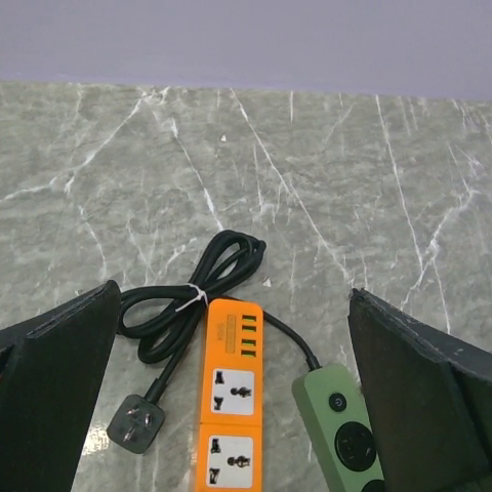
- To push the green power strip located at [330, 404] off the farther of the photo's left and right edges, which side of it do I poke, right or left?
- Right.
- If my eyes are on the orange power strip located at [228, 461] and I'm where the camera is, should I glance left or right to spot the green power strip located at [330, 404]?
- Right.
